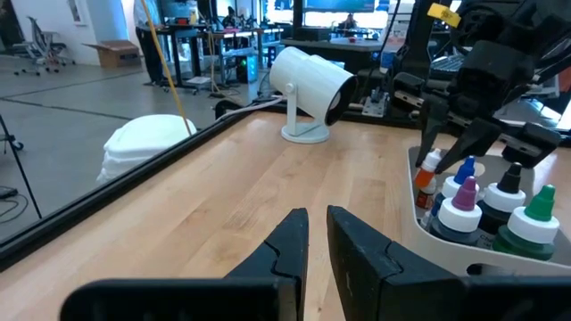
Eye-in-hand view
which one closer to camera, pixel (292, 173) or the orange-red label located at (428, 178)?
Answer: orange-red label located at (428, 178)
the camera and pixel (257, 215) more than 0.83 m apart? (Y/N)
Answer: N
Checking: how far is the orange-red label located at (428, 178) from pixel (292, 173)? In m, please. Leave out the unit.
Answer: 0.22
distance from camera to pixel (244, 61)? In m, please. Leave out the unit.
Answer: 4.56
